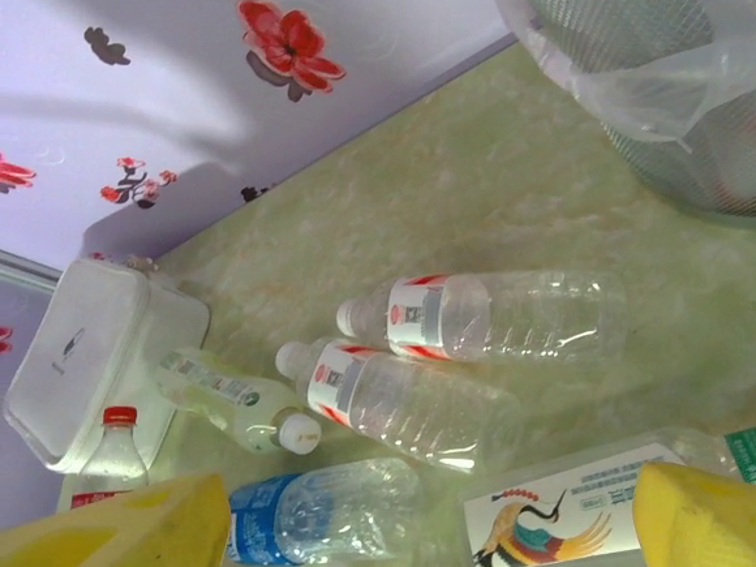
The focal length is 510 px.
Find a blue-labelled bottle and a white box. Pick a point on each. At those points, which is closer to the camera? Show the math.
Blue-labelled bottle: at (319, 508), depth: about 35.8 cm
White box: at (91, 359), depth: about 55.6 cm
Depths: 35.8 < 55.6
Answer: blue-labelled bottle
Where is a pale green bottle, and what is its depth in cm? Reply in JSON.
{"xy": [235, 398], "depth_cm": 43.7}
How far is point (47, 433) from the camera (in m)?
0.557
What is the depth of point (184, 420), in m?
0.576
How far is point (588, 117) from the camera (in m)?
0.407
